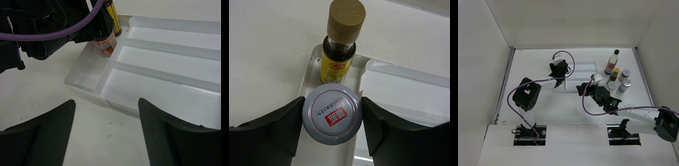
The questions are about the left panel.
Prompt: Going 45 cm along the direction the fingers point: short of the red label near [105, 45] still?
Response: no

